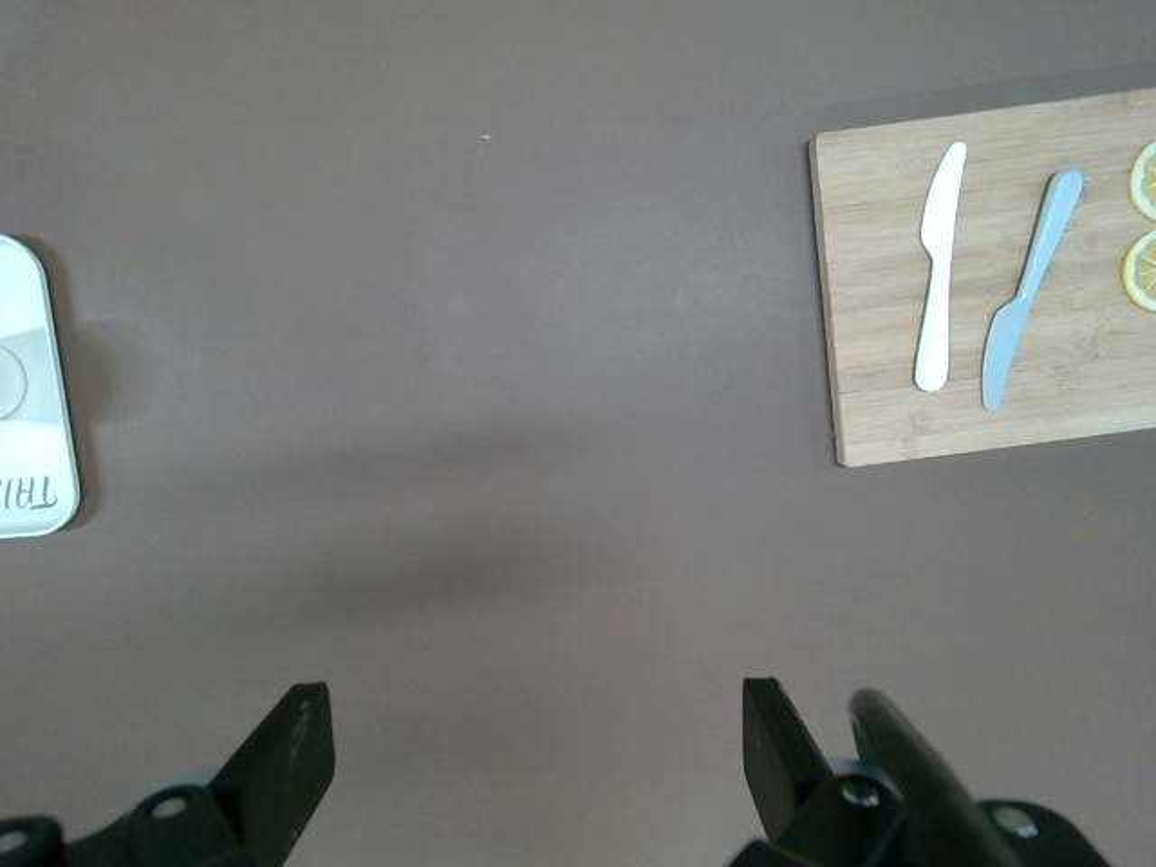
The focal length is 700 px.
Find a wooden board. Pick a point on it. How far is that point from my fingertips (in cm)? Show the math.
Where the fingertips would meet: at (536, 691), depth ≈ 16.4 cm
Wooden board: at (884, 363), depth ≈ 50.3 cm
Ahead = object depth - fingertip depth = 50.3 - 16.4 = 33.9 cm
Right of the fingertips ≈ 22.9 cm
Down from the fingertips ≈ -11.2 cm
Distance = √(ahead² + right² + down²) = √(33.9² + 22.9² + (-11.2)²) = 42.4 cm
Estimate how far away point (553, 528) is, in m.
0.53
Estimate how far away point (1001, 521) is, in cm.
53.0
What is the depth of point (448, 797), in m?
0.55
